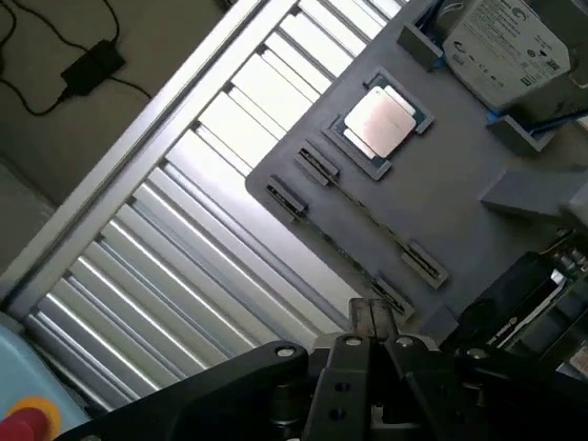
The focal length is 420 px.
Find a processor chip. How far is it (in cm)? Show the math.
Position in the image: (380, 123)
Endpoints: (362, 142), (401, 99)
Apparent size = √((401 - 362)² + (142 - 99)²) = 58 px
True size ≈ 4.3 cm
Distance from the camera = focal length · true size / apparent size = 420 · 4.3 / 58 = 31.1 cm
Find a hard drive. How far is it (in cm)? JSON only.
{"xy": [510, 37], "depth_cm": 22.0}
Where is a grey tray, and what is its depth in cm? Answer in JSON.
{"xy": [473, 157], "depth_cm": 31.6}
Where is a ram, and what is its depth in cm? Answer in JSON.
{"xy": [362, 215], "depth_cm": 31.9}
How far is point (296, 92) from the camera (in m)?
0.326
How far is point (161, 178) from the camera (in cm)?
33.1
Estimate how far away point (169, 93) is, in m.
0.326
